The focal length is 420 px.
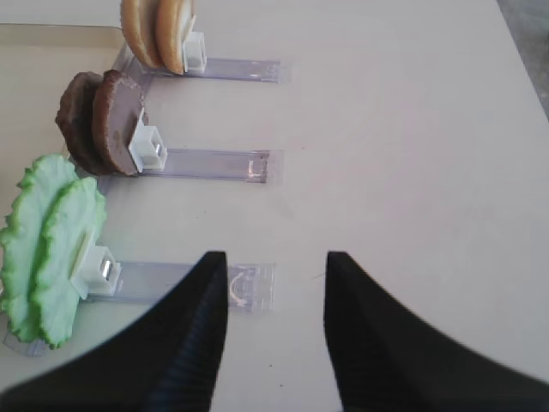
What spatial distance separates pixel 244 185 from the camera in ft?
1.32

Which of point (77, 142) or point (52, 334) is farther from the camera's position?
point (77, 142)

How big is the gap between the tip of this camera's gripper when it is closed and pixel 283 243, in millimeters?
243

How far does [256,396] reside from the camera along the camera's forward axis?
0.29 metres

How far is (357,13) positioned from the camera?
1.905ft

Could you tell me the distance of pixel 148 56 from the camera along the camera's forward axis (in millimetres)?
454

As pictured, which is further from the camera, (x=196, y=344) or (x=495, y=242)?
(x=495, y=242)

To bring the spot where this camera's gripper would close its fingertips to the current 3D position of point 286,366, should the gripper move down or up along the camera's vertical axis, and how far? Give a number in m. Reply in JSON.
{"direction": "down", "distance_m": 0.100}

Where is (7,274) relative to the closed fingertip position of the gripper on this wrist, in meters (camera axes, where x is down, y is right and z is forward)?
(0.018, -0.143, 0.102)

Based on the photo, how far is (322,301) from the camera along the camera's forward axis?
0.33 meters

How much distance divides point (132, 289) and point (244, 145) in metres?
0.18

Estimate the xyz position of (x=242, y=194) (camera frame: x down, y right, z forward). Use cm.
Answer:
(0.2, -3.3, 39.7)

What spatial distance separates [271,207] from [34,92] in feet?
1.04

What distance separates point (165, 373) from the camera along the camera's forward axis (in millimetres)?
61

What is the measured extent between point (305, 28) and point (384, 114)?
0.605 feet

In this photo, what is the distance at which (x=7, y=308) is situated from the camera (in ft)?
0.75

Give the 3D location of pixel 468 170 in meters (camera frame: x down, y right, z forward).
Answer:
(-0.022, 0.187, 0.411)

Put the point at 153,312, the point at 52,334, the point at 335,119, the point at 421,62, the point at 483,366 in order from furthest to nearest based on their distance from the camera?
the point at 421,62 → the point at 335,119 → the point at 52,334 → the point at 153,312 → the point at 483,366

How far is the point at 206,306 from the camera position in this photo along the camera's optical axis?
9.2 centimetres

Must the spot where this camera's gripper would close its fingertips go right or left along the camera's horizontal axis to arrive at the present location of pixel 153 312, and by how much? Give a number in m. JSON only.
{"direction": "left", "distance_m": 0.024}

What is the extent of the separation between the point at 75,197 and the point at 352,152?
0.26 meters

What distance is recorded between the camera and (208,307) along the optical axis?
0.09 meters

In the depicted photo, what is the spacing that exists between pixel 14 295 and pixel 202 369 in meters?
0.19

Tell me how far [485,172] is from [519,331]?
15.6cm

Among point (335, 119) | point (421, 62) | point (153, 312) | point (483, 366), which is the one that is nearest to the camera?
point (483, 366)

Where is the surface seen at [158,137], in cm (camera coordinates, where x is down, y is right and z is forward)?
(-5.2, -11.3, 40.0)
